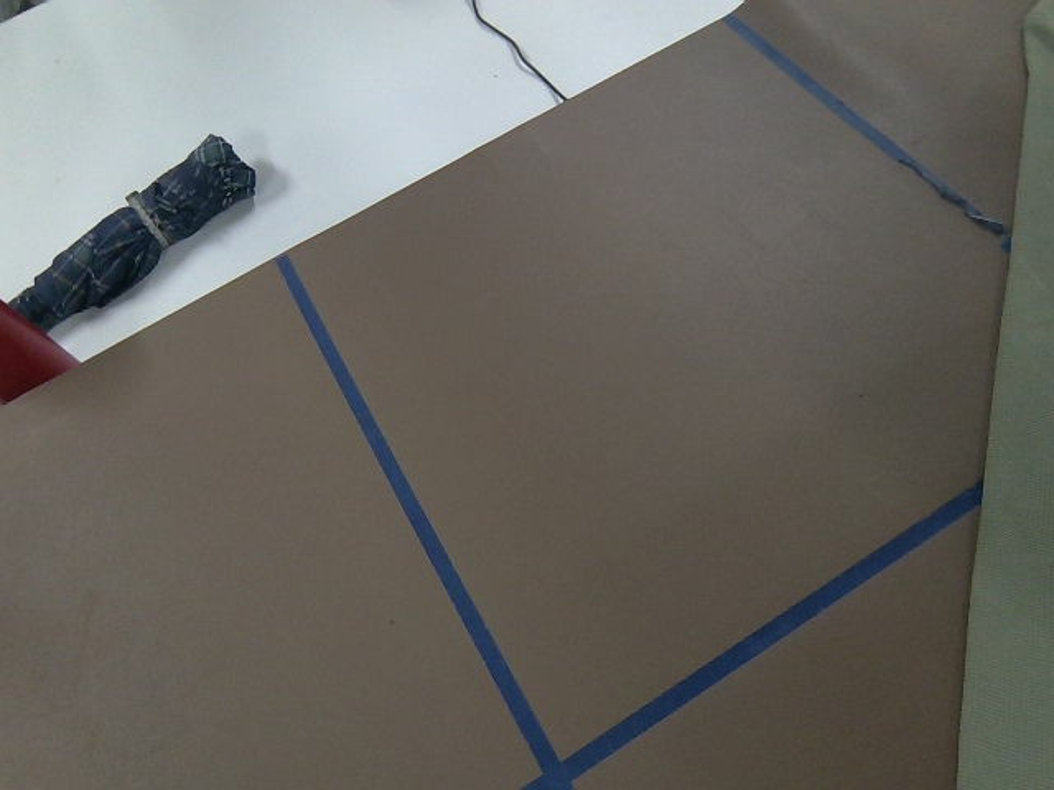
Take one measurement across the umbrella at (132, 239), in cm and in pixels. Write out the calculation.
True size ~ 5.7 cm
Endpoints: (113, 214), (153, 266)
Size in the image = sqrt((153 - 113)**2 + (266 - 214)**2) = 66 px
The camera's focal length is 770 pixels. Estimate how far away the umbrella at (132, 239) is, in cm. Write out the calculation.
Depth = focal length * true size / size in the image = 770 * 5.7 / 66 = 66.5 cm
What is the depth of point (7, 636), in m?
0.456
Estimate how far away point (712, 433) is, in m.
0.451
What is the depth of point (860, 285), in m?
0.482
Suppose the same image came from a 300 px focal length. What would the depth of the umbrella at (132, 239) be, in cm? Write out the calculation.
Depth = focal length * true size / size in the image = 300 * 5.7 / 66 = 25.9 cm
